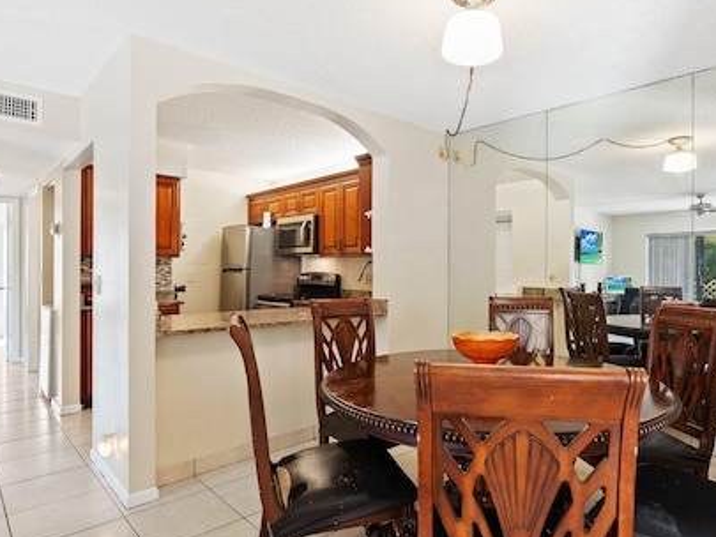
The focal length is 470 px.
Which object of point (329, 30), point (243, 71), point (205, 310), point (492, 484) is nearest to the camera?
point (492, 484)

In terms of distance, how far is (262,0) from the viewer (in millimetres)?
2108

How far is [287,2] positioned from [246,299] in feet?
12.1

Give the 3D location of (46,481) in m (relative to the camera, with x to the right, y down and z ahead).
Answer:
(-1.70, 1.18, 2.77)

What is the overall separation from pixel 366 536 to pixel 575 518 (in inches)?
52.1

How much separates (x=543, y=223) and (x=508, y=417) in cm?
312

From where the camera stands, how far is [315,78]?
2881 mm

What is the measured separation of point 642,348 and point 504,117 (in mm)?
2027

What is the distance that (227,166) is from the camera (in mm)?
5545

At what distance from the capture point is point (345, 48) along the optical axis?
2.50 m

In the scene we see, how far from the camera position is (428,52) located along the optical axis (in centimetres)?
250

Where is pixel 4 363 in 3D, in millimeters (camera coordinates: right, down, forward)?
(-4209, 1138, 6067)

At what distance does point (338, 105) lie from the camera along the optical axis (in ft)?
10.5

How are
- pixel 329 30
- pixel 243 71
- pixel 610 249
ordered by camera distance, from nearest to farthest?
1. pixel 329 30
2. pixel 243 71
3. pixel 610 249

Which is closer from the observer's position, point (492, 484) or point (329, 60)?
point (492, 484)

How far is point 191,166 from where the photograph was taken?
5587mm

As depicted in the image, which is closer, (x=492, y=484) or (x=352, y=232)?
(x=492, y=484)

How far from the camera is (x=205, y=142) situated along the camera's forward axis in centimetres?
453

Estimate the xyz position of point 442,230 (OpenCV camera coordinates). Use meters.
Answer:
(0.73, -0.32, 3.91)

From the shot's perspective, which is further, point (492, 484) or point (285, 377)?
point (285, 377)

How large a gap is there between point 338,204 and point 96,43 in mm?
2571

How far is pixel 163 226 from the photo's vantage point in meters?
4.49

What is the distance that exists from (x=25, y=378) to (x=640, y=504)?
5.78m
